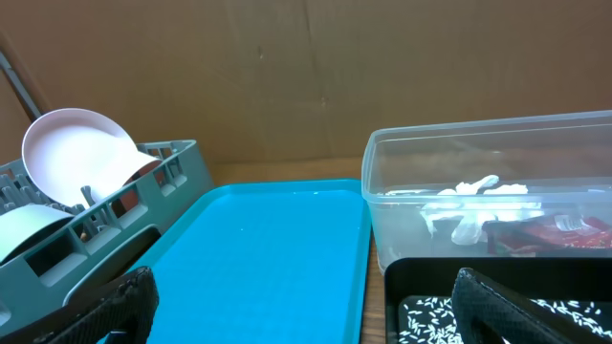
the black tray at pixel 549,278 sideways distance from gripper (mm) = right by 215
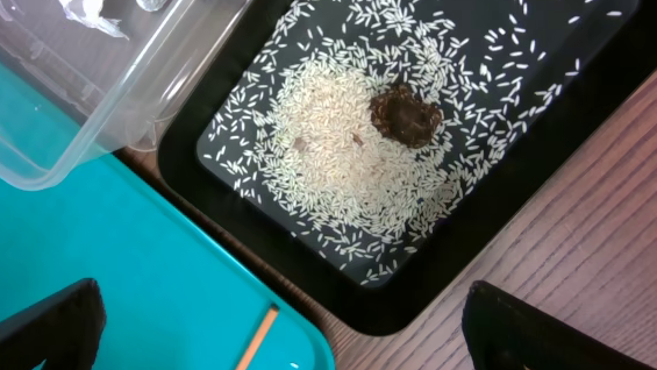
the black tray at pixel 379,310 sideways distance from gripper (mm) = right by 67
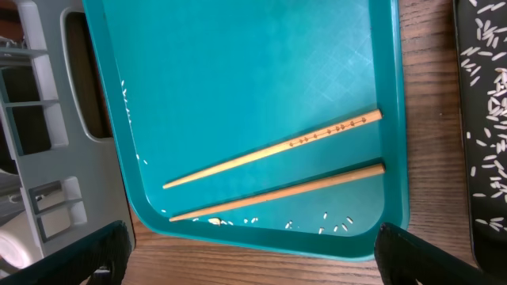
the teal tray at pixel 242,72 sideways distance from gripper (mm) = left by 9
